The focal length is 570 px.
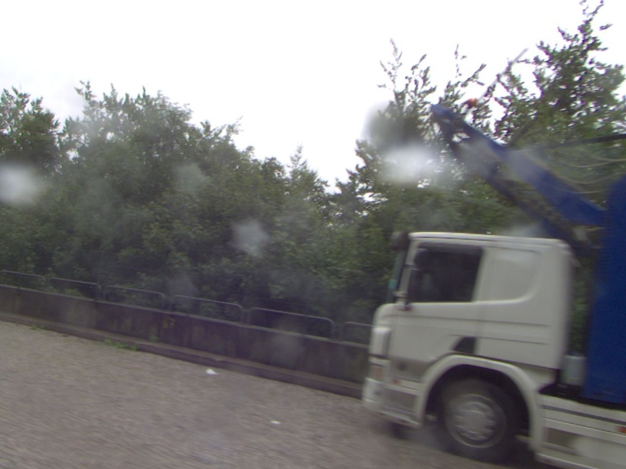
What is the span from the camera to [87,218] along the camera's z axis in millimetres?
18866

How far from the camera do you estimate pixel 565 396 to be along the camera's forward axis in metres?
6.62

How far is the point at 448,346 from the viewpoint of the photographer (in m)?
7.15

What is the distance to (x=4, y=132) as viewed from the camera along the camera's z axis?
34.7m

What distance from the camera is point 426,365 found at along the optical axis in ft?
23.9

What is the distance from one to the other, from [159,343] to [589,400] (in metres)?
8.73

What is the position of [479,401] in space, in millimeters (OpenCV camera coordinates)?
(1915, 1896, 6893)

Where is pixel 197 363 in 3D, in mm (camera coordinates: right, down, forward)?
(-2371, 2552, 11286)

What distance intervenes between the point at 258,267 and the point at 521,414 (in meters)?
9.66

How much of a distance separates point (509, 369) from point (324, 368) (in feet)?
16.4

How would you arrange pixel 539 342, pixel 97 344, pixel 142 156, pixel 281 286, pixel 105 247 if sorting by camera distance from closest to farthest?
pixel 539 342 < pixel 97 344 < pixel 281 286 < pixel 105 247 < pixel 142 156

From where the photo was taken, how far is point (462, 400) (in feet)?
22.9

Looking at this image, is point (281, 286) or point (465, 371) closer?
point (465, 371)

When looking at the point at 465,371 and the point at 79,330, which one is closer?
the point at 465,371

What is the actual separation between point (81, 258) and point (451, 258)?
604 inches

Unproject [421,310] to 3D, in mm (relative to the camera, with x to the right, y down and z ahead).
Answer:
(1323, 928, 7363)

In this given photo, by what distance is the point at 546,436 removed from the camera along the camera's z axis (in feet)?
21.7

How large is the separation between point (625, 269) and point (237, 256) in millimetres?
13557

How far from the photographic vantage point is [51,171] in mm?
29700

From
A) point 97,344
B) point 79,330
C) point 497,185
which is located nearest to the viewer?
point 497,185

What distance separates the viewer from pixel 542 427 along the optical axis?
6.64 meters

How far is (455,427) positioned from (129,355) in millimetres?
6701

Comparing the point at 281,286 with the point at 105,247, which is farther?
the point at 105,247
